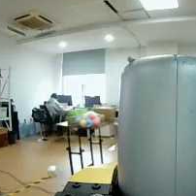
<question>For my depth test, please say which of the surface at column 32, row 187 and the surface at column 110, row 77 is the farther object.</question>
<answer>surface at column 110, row 77</answer>
<question>Less than 7 metres from the camera: is that where the surface at column 60, row 162 is?</question>
<answer>Yes.</answer>
<question>Say the depth of the surface at column 50, row 175. [m]</question>
<answer>2.69</answer>
<question>Find the real distance, not the image one, between the surface at column 161, row 27 and the surface at column 110, row 77. [m]</question>
<answer>1.93</answer>
<question>I'd like to know the distance between the surface at column 32, row 187 and the surface at column 98, row 62. [m]</question>
<answer>3.95</answer>
